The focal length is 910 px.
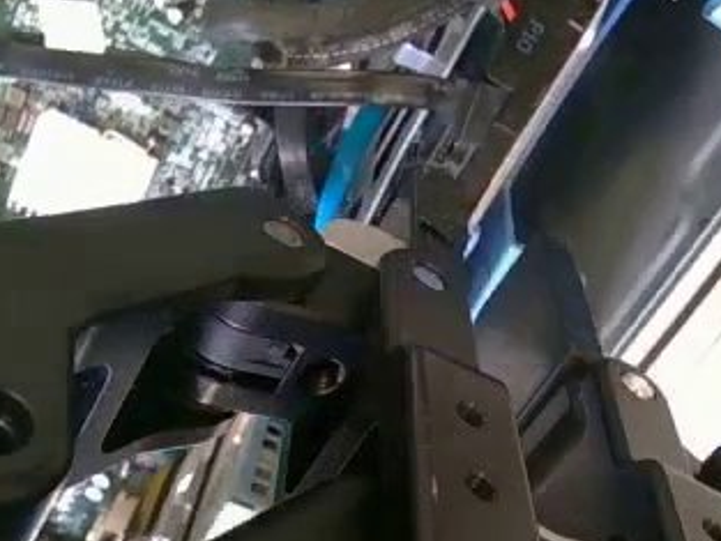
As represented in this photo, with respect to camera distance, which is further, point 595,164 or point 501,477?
point 595,164

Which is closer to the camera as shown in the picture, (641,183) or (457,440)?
(457,440)

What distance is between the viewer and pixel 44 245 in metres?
0.090

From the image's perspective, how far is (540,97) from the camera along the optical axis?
0.201 meters

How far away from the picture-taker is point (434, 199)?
143 millimetres

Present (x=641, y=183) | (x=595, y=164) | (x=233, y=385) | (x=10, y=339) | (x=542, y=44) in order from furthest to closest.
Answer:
(x=595, y=164)
(x=641, y=183)
(x=542, y=44)
(x=233, y=385)
(x=10, y=339)

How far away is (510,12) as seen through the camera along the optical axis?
0.609 ft

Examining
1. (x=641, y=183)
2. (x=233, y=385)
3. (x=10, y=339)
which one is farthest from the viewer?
(x=641, y=183)

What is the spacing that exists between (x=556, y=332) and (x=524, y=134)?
0.286 feet

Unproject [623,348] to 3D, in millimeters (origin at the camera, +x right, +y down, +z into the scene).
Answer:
(64, 19, 215)

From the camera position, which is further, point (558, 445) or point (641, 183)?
point (641, 183)

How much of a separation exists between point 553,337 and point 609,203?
0.145 metres

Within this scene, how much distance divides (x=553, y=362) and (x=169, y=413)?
0.053m

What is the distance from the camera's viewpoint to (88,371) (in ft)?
0.292

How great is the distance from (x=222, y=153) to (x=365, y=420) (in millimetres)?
260

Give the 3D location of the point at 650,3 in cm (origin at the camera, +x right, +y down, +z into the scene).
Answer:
(9.7, -9.0, 29.8)

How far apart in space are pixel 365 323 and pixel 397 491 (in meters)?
0.033

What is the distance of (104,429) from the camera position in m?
0.093

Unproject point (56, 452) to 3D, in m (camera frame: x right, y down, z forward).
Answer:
(-0.023, 0.014, 0.070)

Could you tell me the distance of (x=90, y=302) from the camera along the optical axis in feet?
0.284

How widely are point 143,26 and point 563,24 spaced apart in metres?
0.190

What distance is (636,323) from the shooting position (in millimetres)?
213

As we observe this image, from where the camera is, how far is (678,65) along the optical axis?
0.861 ft
